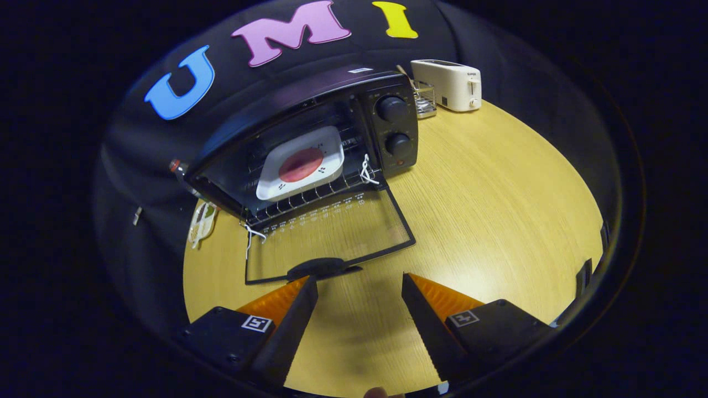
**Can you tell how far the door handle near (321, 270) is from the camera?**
0.211 meters

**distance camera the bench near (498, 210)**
0.209 meters

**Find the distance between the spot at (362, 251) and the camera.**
0.226 meters

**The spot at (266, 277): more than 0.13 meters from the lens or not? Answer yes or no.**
Yes

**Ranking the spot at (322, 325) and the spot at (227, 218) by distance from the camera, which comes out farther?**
The spot at (227, 218)

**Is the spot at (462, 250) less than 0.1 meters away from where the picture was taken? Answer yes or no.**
No

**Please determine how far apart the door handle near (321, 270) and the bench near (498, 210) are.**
0.273 meters

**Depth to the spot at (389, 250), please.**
0.216 meters

